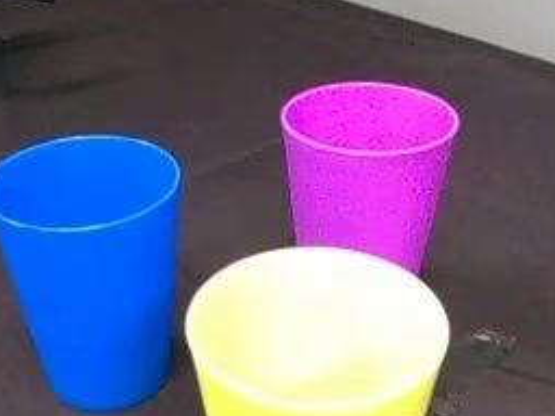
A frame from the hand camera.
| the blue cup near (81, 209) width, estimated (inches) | 2.1 |
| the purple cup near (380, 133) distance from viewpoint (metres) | 0.345 |
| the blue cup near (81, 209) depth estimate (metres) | 0.309 |
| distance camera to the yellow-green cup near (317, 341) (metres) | 0.237 |
